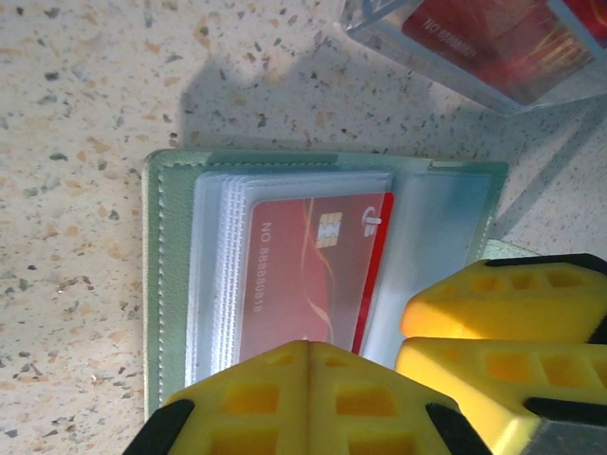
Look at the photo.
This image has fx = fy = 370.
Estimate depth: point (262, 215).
Somewhere near 0.095 m.
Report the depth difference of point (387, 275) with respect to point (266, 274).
Roughly 0.043 m farther from the camera.
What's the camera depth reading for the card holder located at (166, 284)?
The card holder located at (166, 284) sits about 0.093 m away.
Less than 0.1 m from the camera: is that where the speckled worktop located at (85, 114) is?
yep
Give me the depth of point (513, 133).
Maybe 0.175 m.
